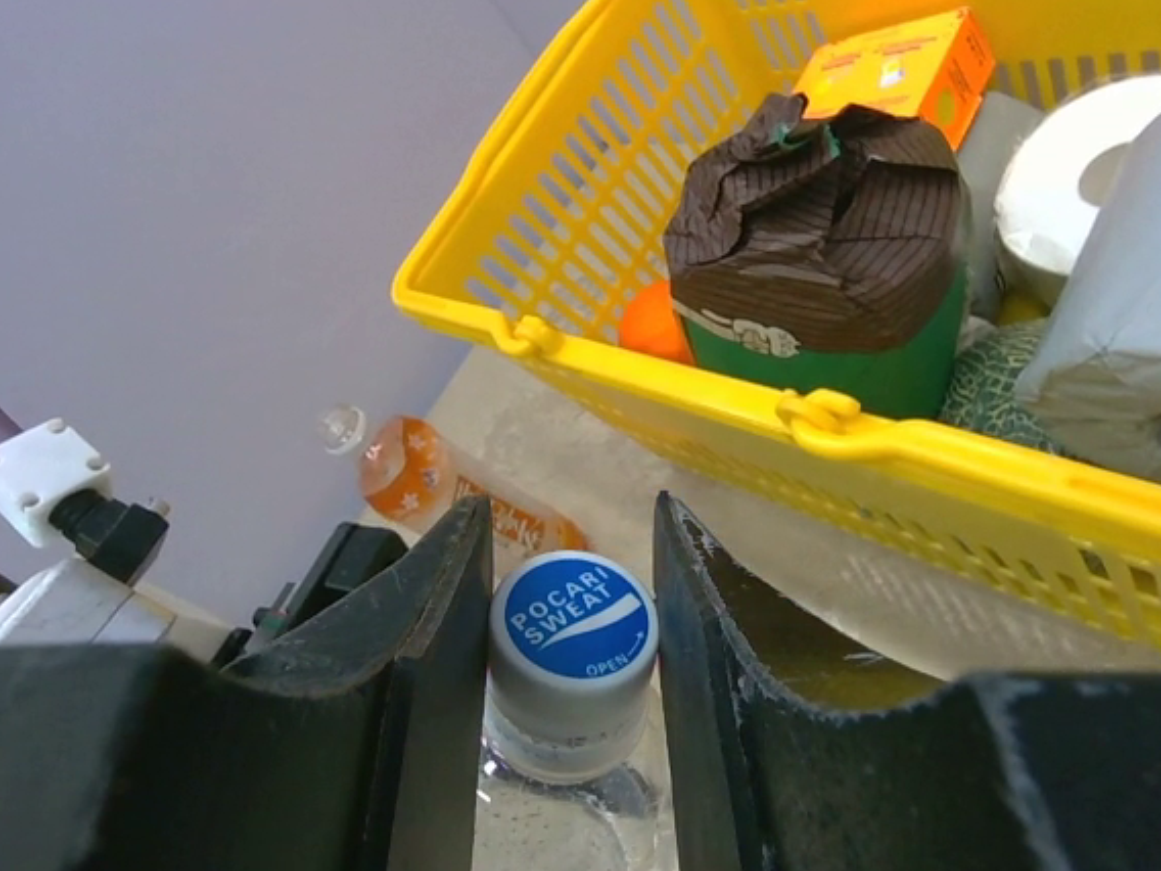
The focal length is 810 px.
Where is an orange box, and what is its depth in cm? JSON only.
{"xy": [926, 66], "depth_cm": 42.5}
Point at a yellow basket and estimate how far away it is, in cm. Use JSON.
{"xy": [718, 3], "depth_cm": 53.1}
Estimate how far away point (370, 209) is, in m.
0.77
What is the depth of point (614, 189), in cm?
52.8
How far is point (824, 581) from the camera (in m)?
0.48
